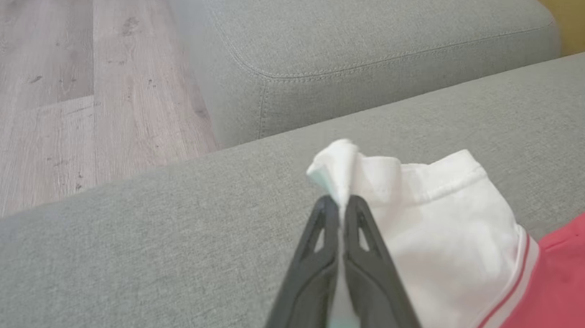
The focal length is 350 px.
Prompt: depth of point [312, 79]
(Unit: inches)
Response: 16.6 inches

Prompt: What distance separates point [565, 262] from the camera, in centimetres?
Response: 17.5 centimetres

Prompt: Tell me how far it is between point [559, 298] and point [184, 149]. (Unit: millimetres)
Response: 768 millimetres

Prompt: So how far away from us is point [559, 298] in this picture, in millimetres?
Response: 162 millimetres

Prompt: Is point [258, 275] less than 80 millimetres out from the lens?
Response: no

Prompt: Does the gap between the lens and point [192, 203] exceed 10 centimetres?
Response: yes

